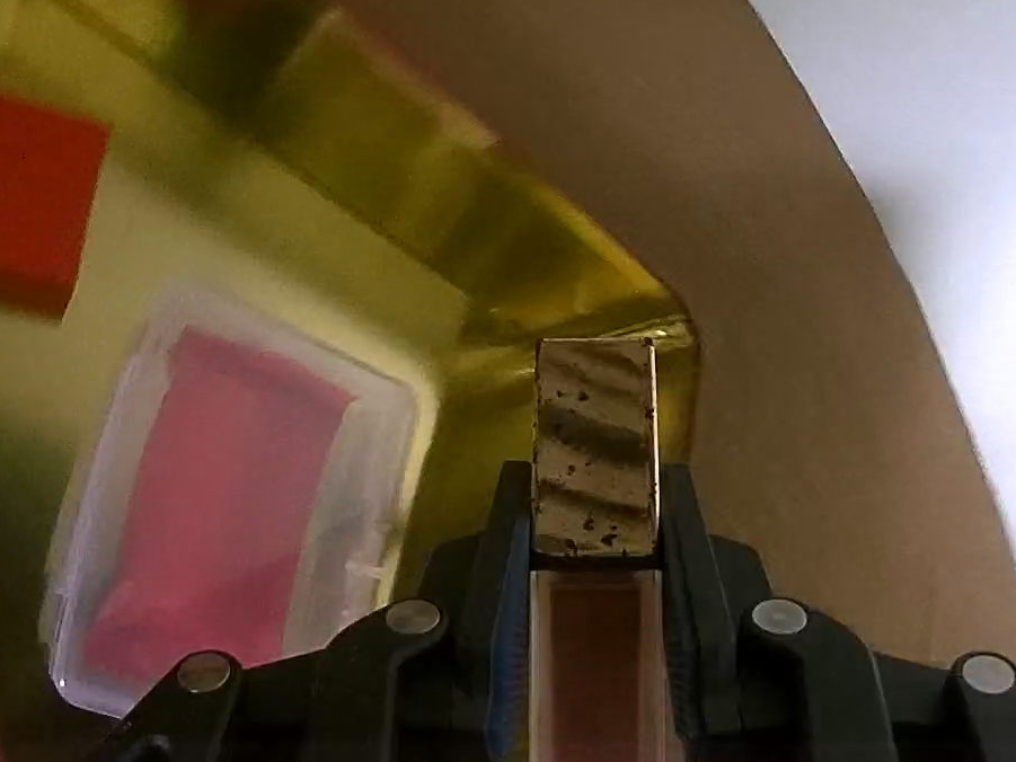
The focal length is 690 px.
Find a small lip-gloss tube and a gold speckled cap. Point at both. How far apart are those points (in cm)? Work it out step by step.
Small lip-gloss tube: at (595, 705), depth ≈ 9.2 cm
Gold speckled cap: at (595, 451), depth ≈ 10.8 cm
Difference across the image ≈ 3.7 cm
Depth difference = 10.8 − 9.2 = 1.6 cm
Straight-line distance = √(difference across the image² + depth difference²) = √(3.7² + 1.6²) = 4.0 cm
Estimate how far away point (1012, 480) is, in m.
0.54
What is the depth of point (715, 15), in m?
0.31
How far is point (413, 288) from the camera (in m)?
0.16
